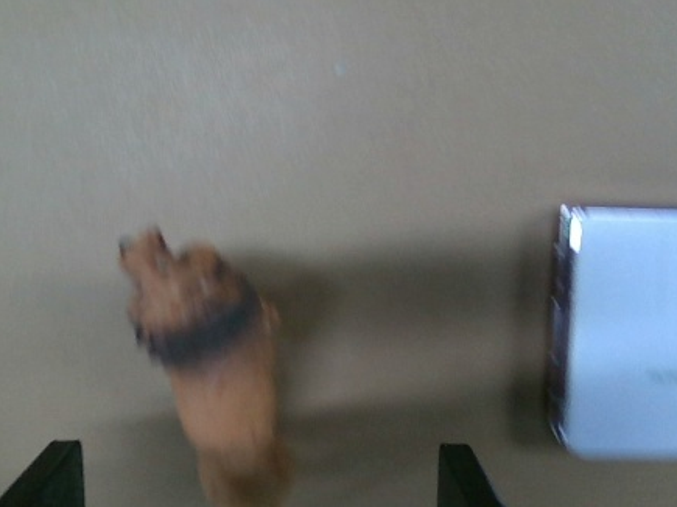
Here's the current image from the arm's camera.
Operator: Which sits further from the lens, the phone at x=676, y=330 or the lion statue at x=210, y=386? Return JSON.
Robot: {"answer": "phone"}
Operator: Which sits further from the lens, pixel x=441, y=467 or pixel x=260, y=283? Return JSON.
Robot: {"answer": "pixel x=260, y=283"}
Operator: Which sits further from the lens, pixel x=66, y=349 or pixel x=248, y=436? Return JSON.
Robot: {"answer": "pixel x=66, y=349"}
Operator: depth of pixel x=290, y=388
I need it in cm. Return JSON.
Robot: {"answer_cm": 21.9}
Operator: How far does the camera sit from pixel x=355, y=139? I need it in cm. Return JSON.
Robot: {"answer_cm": 21.0}
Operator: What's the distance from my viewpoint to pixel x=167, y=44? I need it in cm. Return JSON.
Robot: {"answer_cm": 20.4}
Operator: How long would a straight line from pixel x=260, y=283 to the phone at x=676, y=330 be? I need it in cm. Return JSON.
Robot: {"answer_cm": 14.6}
